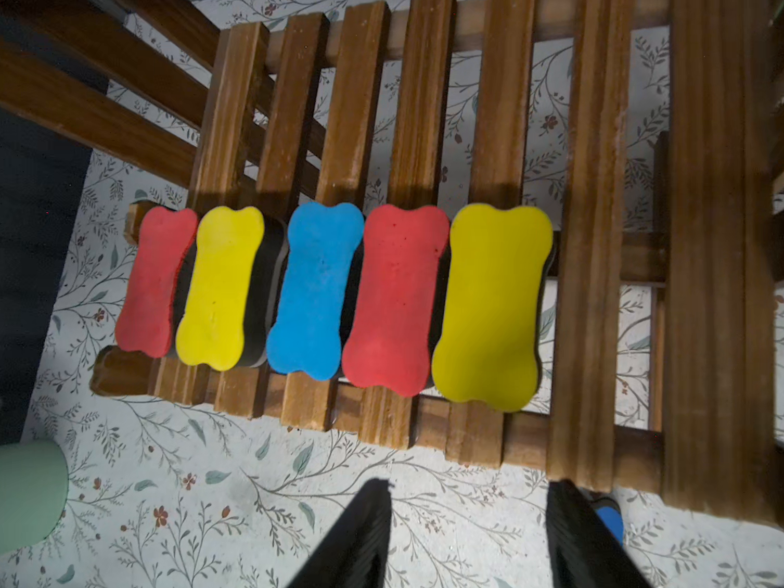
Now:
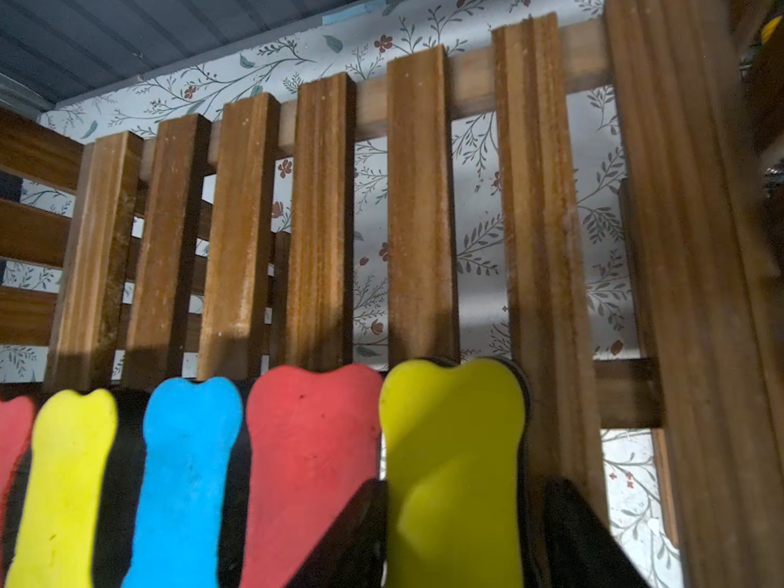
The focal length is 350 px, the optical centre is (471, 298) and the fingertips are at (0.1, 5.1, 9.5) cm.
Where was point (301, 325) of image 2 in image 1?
[400, 183]
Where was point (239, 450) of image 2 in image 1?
[359, 252]
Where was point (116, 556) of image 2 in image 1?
[260, 321]
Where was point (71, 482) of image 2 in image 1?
[228, 268]
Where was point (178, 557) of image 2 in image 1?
[311, 318]
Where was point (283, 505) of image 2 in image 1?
[375, 292]
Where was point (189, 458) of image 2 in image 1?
[321, 255]
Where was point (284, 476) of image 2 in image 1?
[377, 274]
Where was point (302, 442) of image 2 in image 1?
[390, 254]
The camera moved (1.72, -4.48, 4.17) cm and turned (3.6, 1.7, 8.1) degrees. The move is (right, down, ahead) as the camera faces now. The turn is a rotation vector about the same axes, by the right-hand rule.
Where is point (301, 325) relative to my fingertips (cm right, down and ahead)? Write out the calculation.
In image 1: (400, 183)
Lens distortion: small, but non-square pixels can throw off triangulation
Depth by eye ≈ 12.8 cm
Right of the camera = (x - centre x) × depth / focal length = (301 - 471) × 12.8 / 350 = -6.2 cm
Down from the camera = (y - centre y) × depth / focal length = (325 - 298) × 12.8 / 350 = 1.0 cm
Offset = (right, down, depth) - fingertips = (-6.2, 1.0, 12.8) - (0.1, 5.1, 9.5) = (-6.3, -4.1, 3.3) cm
Is that point where the fingertips would close? no
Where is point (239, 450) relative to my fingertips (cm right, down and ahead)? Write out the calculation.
In image 1: (359, 252)
Lens distortion: small, but non-square pixels can throw off triangulation
Depth by eye ≈ 10.8 cm
Right of the camera ≈ -7.1 cm
Down from the camera ≈ 4.4 cm
Offset = (right, down, depth) - fingertips = (-7.1, 4.4, 10.8) - (0.1, 5.1, 9.5) = (-7.2, -0.7, 1.3) cm
Is that point where the fingertips would close? no
